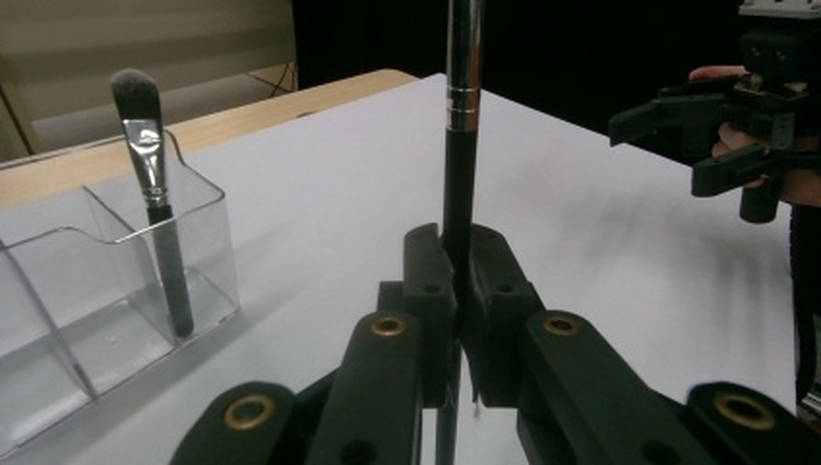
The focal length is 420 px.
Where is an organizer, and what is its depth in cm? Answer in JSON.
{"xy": [86, 328], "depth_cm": 18.2}
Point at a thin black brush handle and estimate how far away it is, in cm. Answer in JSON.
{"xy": [167, 237], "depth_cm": 19.2}
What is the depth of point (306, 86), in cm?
144.1
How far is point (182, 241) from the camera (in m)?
0.20
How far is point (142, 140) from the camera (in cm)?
21.4
